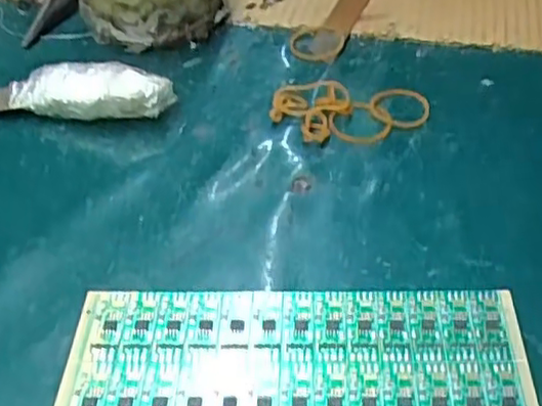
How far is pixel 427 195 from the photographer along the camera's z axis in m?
0.312

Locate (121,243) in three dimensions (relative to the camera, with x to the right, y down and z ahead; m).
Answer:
(-0.064, 0.018, 0.301)

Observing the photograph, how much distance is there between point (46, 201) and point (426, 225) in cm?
17.1

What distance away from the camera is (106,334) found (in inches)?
10.42

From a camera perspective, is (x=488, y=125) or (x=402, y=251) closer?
(x=402, y=251)

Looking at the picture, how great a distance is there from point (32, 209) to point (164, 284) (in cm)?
7.9

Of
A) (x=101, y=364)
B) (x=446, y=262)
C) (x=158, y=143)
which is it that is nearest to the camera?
(x=101, y=364)

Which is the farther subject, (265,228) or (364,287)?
(265,228)

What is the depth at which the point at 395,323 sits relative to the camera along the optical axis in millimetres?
260

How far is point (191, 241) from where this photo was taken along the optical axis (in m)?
0.300

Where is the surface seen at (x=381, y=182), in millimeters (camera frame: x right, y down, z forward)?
(52, -10, 322)

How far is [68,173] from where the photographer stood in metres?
0.335

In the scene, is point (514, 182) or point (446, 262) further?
point (514, 182)

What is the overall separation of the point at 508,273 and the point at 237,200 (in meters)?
0.122

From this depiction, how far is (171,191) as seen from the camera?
1.062 ft

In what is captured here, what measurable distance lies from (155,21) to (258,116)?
0.093m

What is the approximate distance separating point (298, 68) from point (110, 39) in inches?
4.44

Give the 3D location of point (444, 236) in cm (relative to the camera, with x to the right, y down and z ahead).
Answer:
(7.4, 1.5, 29.5)

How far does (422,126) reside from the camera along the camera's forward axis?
0.349 metres

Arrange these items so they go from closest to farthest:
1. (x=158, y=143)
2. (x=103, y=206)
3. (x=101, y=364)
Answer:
(x=101, y=364) → (x=103, y=206) → (x=158, y=143)

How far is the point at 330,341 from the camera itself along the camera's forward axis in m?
0.257

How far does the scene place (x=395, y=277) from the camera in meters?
0.279

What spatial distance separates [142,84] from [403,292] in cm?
17.0
